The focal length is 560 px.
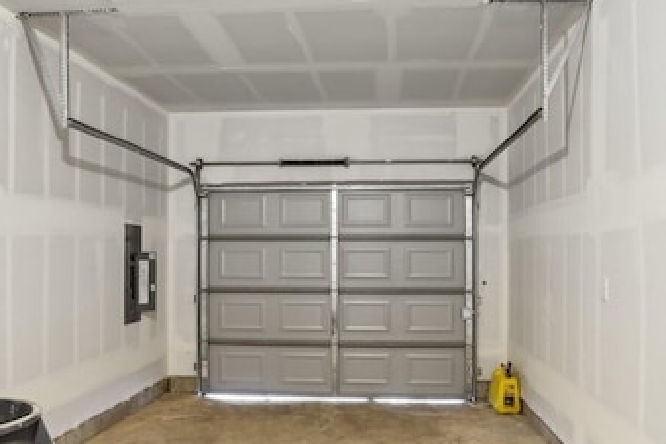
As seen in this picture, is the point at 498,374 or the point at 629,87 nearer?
the point at 629,87

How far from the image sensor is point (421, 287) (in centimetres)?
550

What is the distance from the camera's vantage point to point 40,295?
11.8 feet

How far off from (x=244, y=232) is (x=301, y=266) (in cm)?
68

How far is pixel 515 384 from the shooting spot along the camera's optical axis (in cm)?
478

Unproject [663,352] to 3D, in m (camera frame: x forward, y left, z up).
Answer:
(2.32, -1.42, -0.57)

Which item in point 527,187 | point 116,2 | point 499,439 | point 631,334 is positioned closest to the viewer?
point 631,334

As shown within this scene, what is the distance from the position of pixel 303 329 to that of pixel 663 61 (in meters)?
3.94

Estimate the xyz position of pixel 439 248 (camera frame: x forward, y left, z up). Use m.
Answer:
(5.53, -1.06, -0.29)

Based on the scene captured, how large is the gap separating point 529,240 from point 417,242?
121 cm

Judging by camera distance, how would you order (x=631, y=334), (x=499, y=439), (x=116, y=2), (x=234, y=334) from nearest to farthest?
(x=631, y=334) → (x=116, y=2) → (x=499, y=439) → (x=234, y=334)

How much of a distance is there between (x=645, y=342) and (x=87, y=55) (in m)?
4.11

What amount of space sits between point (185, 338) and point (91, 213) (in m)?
1.93

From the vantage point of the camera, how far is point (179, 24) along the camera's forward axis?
3.73m

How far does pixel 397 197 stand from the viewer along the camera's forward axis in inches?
221

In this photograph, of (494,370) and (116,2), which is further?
(494,370)

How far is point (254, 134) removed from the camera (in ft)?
19.1

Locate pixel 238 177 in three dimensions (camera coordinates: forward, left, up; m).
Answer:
(5.80, 0.96, 0.42)

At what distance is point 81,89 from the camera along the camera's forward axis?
4.25m

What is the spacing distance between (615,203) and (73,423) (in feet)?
12.3

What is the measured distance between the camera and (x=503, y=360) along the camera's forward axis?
5.37m

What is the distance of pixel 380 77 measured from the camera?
4.76m
